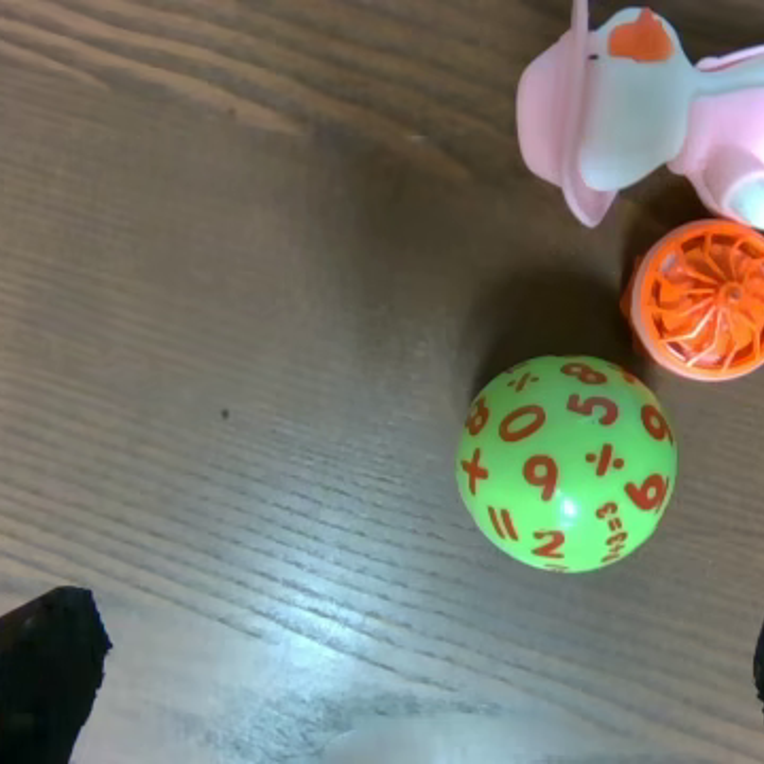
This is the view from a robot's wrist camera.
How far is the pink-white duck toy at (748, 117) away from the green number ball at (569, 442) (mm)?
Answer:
Straight line: 107 mm.
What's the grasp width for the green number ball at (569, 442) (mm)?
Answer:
roughly 60 mm
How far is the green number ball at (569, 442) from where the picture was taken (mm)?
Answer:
Roughly 183 mm from the viewpoint.
